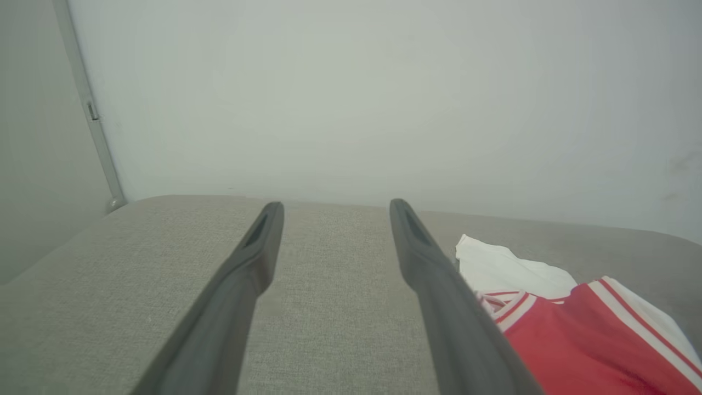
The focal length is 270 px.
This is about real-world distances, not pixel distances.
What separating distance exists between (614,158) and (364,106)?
1.957ft

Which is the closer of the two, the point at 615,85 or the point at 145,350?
the point at 145,350

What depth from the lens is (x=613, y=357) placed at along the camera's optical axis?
0.585ft

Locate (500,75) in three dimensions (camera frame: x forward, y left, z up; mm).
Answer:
(528, -302, 228)

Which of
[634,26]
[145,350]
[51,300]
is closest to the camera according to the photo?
[145,350]

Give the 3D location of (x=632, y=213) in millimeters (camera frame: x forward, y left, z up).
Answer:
(662, -737, -63)

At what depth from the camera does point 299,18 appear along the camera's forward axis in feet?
1.614

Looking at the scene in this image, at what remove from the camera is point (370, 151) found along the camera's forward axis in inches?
23.51

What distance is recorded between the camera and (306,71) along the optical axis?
0.531m

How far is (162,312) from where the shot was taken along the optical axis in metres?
0.245

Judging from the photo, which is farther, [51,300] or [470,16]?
[470,16]

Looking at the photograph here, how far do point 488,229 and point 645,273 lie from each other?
0.711ft

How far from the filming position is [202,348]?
5.5 cm

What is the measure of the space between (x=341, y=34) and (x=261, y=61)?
0.165 metres

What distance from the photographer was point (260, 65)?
1.728 feet

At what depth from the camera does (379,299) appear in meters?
0.277

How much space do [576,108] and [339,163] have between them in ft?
1.705

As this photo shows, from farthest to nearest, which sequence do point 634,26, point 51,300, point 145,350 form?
1. point 634,26
2. point 51,300
3. point 145,350

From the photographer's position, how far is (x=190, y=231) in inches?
14.29

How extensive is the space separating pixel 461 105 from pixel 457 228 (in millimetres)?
277

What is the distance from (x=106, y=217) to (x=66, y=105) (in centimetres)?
28.2

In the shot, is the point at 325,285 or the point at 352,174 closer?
the point at 325,285

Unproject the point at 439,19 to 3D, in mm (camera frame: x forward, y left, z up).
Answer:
(490, -167, 316)
